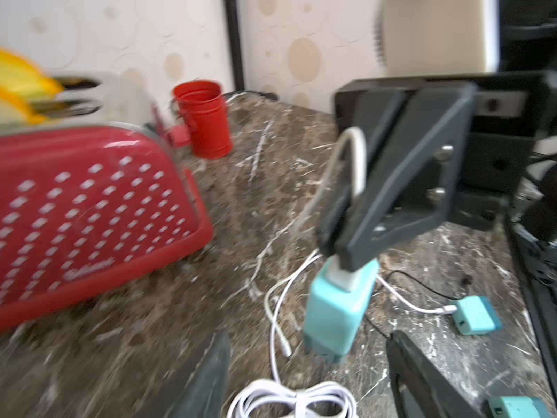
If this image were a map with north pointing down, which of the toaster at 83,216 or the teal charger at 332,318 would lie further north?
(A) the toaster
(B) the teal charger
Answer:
B
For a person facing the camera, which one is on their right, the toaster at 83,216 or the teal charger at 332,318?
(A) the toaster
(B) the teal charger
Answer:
A
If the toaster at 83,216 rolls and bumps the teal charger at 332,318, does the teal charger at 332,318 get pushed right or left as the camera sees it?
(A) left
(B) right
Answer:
B
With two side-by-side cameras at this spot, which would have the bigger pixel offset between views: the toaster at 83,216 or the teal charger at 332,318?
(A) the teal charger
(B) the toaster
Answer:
A
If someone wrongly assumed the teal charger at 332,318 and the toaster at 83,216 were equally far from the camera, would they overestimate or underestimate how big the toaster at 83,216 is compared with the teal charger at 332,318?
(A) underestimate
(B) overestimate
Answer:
A
